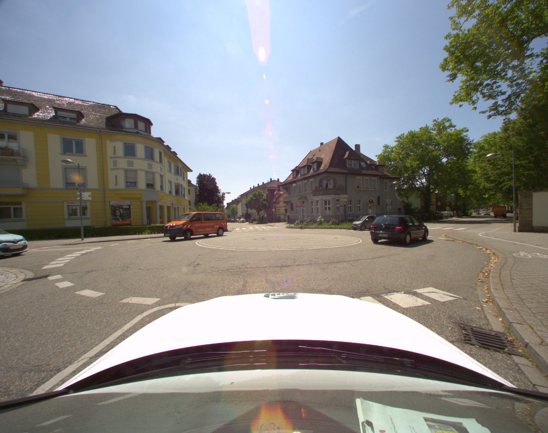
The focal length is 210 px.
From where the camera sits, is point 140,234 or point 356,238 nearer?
point 356,238

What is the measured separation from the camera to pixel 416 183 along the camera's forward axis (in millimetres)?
44610

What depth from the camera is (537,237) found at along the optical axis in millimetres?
10756

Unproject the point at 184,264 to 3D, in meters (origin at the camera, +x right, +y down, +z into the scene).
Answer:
(-2.99, 1.55, 6.57)

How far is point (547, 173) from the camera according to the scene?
48.1 ft

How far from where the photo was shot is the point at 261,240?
12265mm

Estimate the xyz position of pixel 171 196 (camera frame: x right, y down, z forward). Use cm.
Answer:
(-1660, -284, 3219)

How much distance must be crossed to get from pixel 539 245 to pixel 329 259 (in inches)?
370

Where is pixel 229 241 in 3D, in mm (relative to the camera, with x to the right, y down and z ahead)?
(-2761, 1486, 11711)

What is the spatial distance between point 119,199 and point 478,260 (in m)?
29.5

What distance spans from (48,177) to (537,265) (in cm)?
3358

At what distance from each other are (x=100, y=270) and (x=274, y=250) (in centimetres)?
574

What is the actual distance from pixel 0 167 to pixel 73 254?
19.8 m

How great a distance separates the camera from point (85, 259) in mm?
7922

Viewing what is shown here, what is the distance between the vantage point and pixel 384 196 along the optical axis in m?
39.1

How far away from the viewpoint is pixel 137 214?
23.8 metres

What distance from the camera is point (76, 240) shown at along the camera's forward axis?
15340 mm

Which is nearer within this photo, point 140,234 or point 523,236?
point 523,236

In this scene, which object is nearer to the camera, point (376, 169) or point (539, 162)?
point (539, 162)

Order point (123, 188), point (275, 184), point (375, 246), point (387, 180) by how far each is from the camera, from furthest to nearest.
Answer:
1. point (275, 184)
2. point (387, 180)
3. point (123, 188)
4. point (375, 246)

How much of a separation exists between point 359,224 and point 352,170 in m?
15.6

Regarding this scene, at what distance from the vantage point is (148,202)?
25.1m

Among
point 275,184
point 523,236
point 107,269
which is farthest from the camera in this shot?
point 275,184
